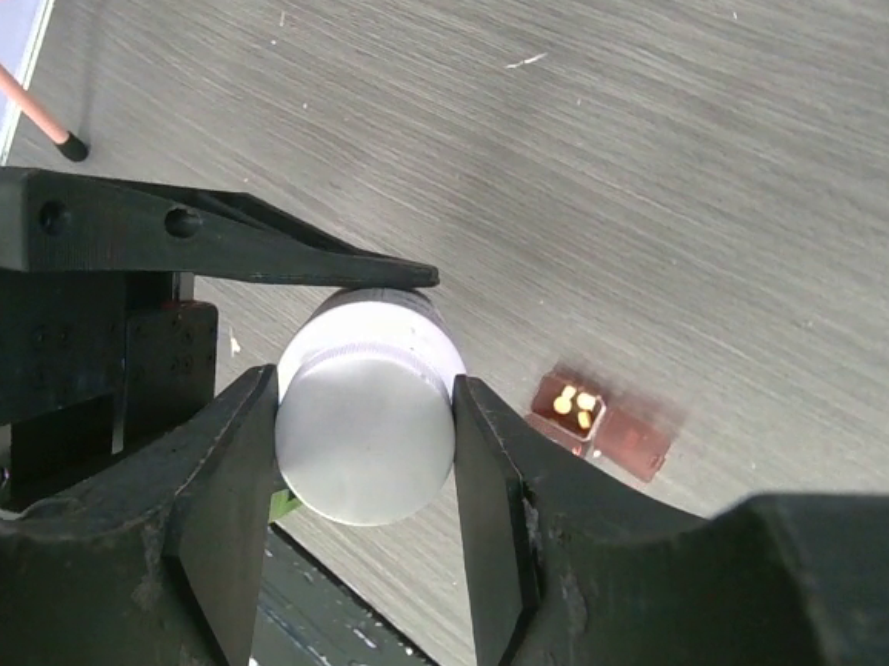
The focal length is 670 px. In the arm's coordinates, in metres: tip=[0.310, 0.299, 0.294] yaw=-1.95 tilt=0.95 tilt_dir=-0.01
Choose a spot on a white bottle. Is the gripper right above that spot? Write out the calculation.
White bottle: at (369, 365)
Where the gripper would land: (362, 388)
Offset right in the picture ≈ 0.007 m
Offset up in the picture ≈ 0.006 m
Picture right, in the arm's axes = (cos(yaw), sin(yaw)) = (cos(-1.95), sin(-1.95)) = (-0.370, -0.929)
Picture up, in the arm's axes = (-sin(yaw), cos(yaw)) = (0.929, -0.370)
Move = offset right · picture right + offset up · picture up = 0.007 · (-0.370, -0.929) + 0.006 · (0.929, -0.370) = (0.003, -0.009) m
New position = tip + move = (0.310, 0.299) + (0.003, -0.009) = (0.313, 0.290) m
Length of the move = √(0.003² + (-0.009)²) = 0.009 m
Lined up (within 0.02 m)? 0.009 < 0.02, so yes
